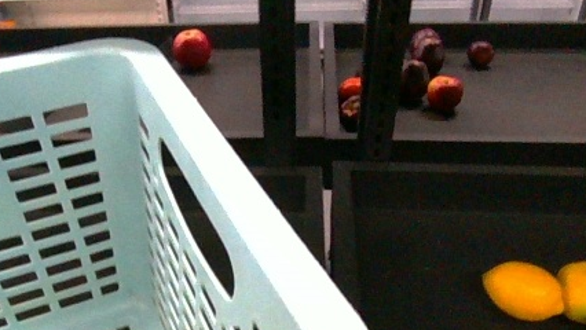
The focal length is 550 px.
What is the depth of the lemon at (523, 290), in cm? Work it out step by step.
True size ~ 7.4 cm
Opposite edges: (523, 261), (523, 319)
Size in the image = 319 - 261 = 58 px
Depth = focal length * true size / size in the image = 550 * 7.4 / 58 = 70.2 cm
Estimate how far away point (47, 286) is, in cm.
36.3
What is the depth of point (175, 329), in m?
0.34
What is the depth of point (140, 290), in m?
0.39
